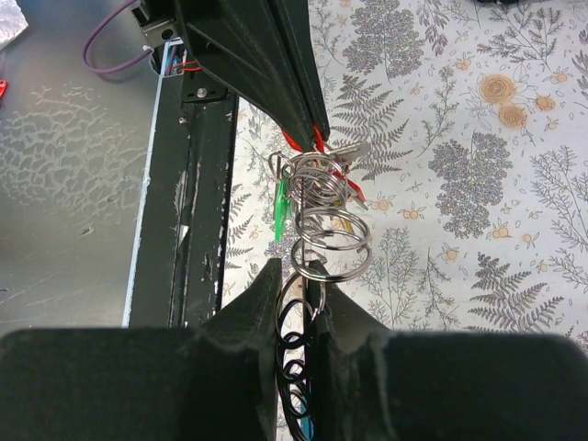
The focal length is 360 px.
Of the two, point 44,116 and point 490,266, the farther is point 44,116.
From point 559,317 to point 492,131 it is 8.5 inches.
The distance from the camera to point 235,338 is 2.8 inches.
Looking through the camera, point 492,131 is about 16.6 inches away.
